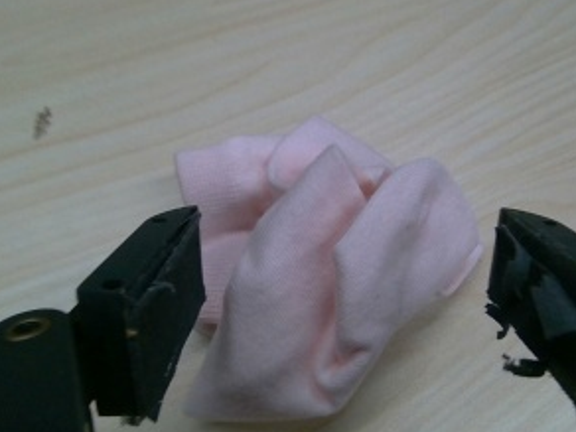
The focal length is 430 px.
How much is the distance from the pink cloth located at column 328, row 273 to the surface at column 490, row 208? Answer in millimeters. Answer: 95mm.
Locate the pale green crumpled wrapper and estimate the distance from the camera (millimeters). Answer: I don't see a pale green crumpled wrapper.
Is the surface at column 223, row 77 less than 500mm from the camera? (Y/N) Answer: Y.
